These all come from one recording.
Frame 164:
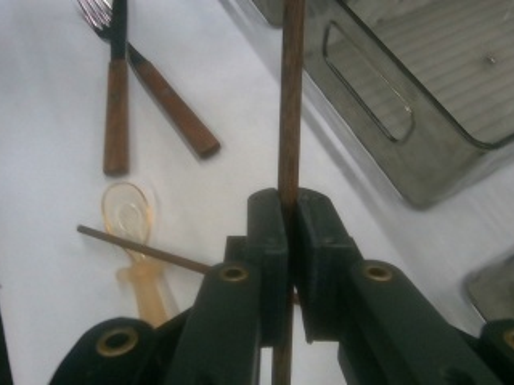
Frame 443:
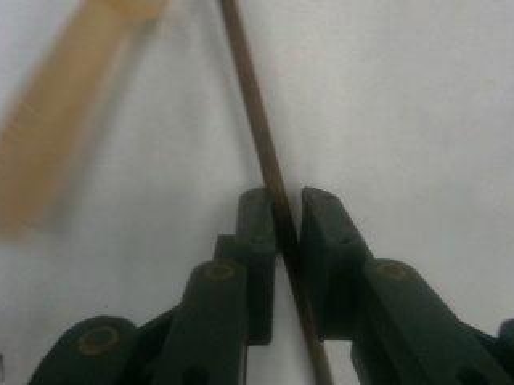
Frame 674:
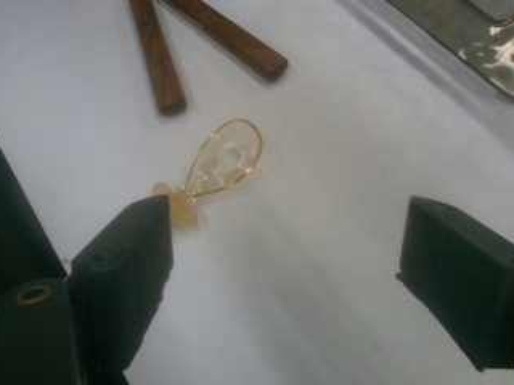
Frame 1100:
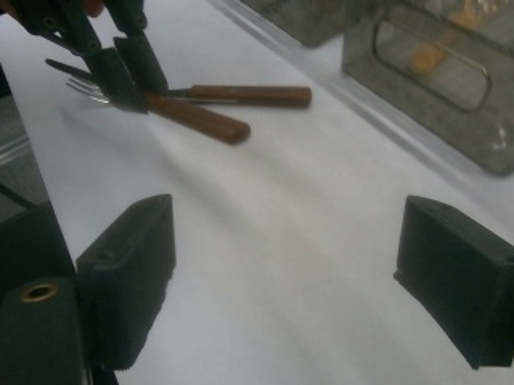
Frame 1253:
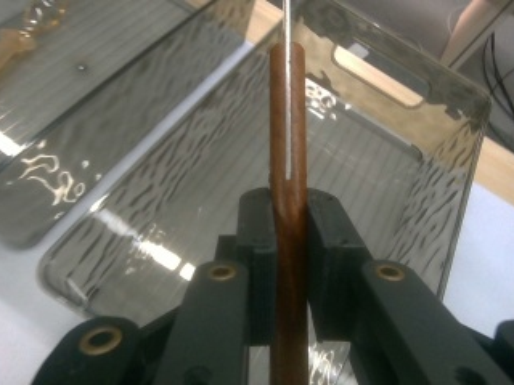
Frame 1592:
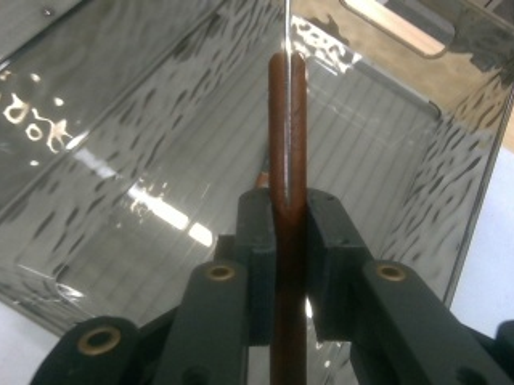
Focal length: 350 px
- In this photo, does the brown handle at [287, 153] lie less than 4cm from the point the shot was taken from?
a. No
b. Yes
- a. No
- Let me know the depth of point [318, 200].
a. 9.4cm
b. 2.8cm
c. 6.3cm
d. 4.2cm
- a. 9.4cm
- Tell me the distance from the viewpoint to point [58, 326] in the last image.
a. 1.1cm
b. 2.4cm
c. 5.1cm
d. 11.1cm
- d. 11.1cm
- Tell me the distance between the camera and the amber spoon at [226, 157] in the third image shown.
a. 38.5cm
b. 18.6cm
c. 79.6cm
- b. 18.6cm
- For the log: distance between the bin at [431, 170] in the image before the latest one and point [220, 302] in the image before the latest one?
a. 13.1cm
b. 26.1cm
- b. 26.1cm
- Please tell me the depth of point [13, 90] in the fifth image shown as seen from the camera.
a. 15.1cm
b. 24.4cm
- b. 24.4cm
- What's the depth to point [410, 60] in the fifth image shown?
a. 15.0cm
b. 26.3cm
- b. 26.3cm
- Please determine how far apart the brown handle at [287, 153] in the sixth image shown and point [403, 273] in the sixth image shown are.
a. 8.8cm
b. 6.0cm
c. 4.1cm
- c. 4.1cm
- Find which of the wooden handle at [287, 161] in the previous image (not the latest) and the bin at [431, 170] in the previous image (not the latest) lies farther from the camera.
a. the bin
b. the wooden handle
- a. the bin
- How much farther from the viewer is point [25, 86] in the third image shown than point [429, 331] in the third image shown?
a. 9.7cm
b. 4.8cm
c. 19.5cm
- b. 4.8cm
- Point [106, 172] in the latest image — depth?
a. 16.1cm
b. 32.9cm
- a. 16.1cm
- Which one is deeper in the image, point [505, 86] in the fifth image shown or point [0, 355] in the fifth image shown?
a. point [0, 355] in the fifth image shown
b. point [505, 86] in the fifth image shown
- b. point [505, 86] in the fifth image shown
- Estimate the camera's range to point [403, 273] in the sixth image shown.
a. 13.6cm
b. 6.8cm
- b. 6.8cm
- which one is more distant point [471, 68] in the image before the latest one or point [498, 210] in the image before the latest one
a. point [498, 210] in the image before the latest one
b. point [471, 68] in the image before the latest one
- b. point [471, 68] in the image before the latest one
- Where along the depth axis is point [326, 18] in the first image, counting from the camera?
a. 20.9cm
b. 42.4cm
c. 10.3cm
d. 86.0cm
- a. 20.9cm
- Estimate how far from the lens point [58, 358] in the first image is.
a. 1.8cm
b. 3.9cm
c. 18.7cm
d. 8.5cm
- c. 18.7cm
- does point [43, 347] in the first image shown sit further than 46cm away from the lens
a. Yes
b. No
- b. No
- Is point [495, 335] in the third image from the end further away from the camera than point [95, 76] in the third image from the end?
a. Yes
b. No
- b. No
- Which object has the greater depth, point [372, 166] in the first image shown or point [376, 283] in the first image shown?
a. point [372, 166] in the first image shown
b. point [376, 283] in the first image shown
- a. point [372, 166] in the first image shown
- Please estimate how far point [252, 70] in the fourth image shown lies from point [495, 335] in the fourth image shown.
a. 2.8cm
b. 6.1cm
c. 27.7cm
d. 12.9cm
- c. 27.7cm
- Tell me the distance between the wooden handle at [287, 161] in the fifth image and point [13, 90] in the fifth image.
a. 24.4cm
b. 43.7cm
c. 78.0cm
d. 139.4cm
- a. 24.4cm
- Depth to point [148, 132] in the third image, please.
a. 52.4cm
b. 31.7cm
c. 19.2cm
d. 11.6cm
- c. 19.2cm
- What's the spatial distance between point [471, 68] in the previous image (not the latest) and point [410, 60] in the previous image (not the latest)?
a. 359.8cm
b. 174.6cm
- b. 174.6cm
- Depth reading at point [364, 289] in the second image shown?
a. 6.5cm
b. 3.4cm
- a. 6.5cm
